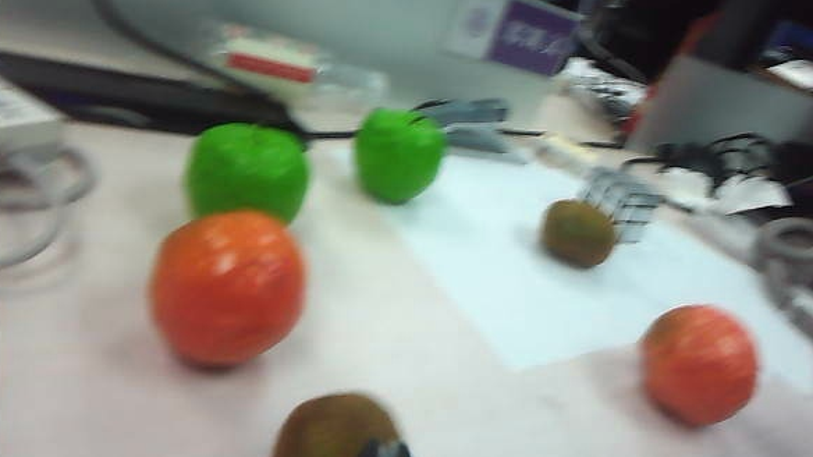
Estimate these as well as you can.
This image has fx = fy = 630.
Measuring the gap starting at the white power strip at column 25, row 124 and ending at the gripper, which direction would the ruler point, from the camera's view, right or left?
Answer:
Right.
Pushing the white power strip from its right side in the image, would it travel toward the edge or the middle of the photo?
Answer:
The edge.
